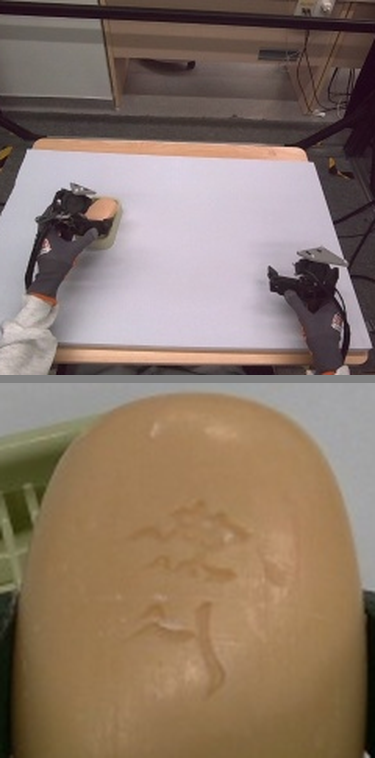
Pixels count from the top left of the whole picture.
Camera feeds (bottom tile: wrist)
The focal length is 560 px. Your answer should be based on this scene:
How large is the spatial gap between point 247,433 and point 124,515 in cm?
2.5

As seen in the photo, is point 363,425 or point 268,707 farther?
point 363,425

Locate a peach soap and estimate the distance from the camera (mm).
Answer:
(191, 648), 76 mm

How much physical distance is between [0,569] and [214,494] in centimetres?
8.2

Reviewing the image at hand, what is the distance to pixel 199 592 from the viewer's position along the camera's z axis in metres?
0.079

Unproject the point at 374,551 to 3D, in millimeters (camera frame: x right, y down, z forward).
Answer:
(56, -6, 178)

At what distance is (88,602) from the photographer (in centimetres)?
7.9

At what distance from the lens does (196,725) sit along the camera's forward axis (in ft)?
0.238

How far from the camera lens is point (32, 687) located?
7.8 centimetres

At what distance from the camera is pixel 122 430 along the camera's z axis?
3.60 inches

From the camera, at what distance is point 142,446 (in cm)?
8.9

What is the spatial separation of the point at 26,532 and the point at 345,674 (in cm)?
10.1

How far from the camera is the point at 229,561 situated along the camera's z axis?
81 mm

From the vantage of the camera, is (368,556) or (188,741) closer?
(188,741)

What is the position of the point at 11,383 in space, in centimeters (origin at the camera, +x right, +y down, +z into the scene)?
(-6.2, -6.6, 19.5)

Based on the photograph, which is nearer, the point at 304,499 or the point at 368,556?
the point at 304,499

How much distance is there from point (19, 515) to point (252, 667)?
0.328 ft

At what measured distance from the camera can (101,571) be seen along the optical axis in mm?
80
